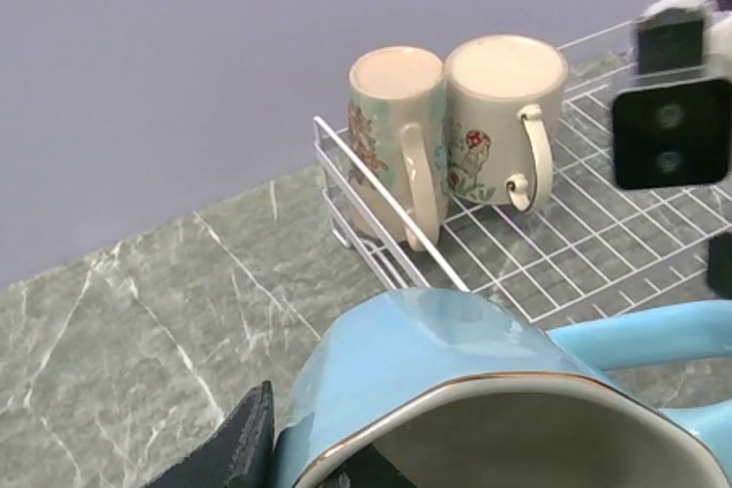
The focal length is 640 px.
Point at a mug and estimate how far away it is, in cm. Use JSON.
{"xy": [505, 80], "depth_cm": 51.7}
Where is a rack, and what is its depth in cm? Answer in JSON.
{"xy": [602, 250], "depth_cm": 60.1}
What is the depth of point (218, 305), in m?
0.607
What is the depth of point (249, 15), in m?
0.574
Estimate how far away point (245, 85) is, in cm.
62.1
